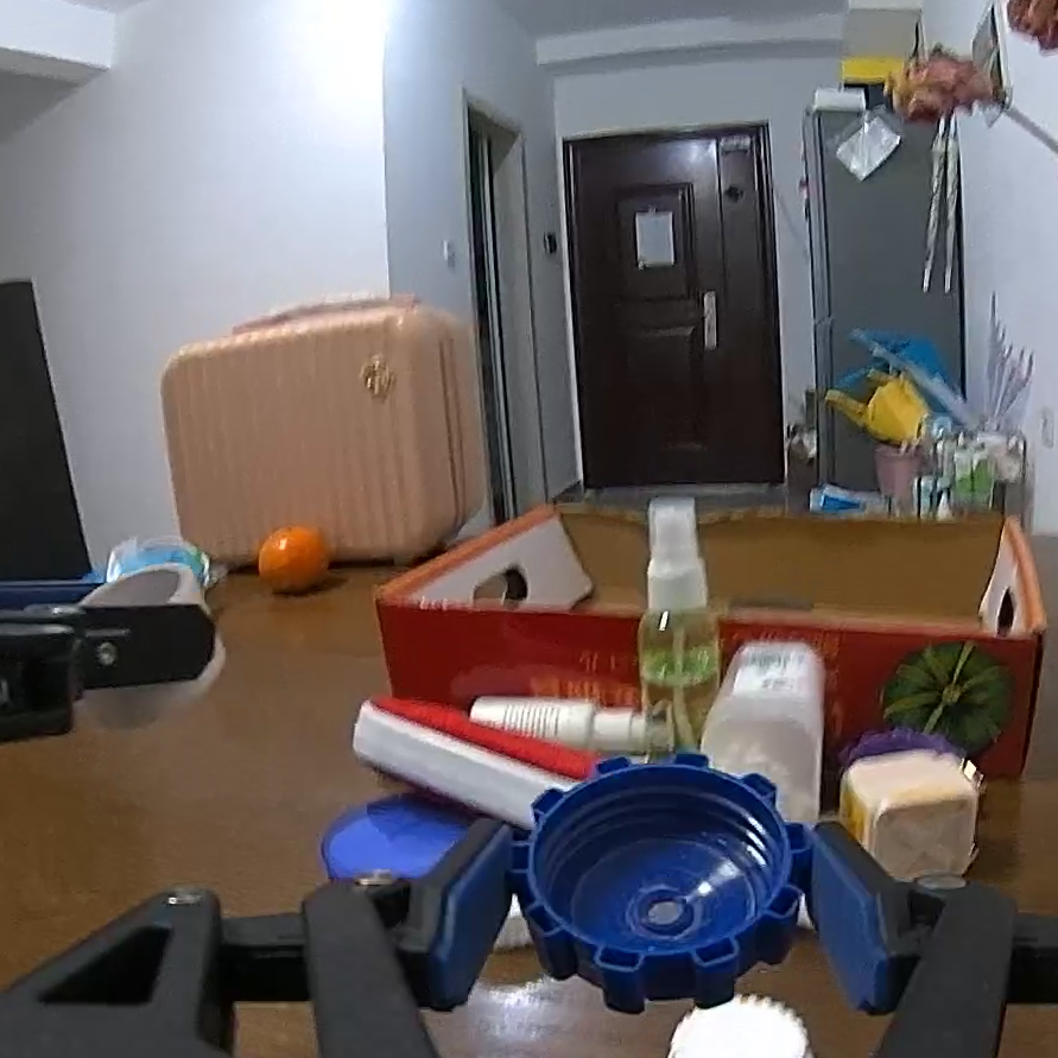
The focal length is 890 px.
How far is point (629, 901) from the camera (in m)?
0.13
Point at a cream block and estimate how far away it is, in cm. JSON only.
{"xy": [908, 810], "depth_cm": 28.8}
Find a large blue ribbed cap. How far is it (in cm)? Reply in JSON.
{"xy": [661, 875], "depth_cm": 13.8}
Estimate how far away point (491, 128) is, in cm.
361.7
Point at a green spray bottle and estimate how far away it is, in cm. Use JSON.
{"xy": [679, 632], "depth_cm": 33.7}
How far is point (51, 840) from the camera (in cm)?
34.3
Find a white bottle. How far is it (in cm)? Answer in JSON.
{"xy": [766, 727], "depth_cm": 30.5}
